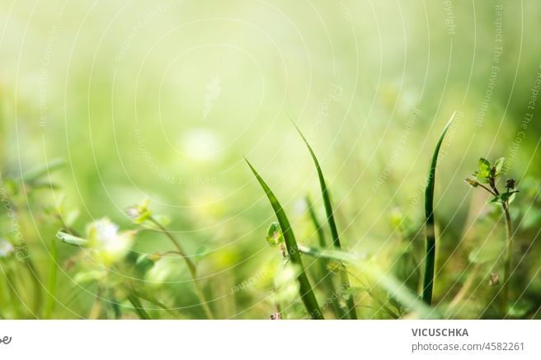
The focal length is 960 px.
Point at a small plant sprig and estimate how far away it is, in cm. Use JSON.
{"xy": [505, 199], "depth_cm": 35.3}
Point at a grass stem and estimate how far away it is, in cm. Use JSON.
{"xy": [430, 222], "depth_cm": 35.9}
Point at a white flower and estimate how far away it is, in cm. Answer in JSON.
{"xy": [108, 240], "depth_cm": 36.2}
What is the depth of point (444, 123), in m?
0.391
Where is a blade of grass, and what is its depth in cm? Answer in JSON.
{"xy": [331, 226], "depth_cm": 35.2}
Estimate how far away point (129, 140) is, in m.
0.400
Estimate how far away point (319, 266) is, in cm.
35.7
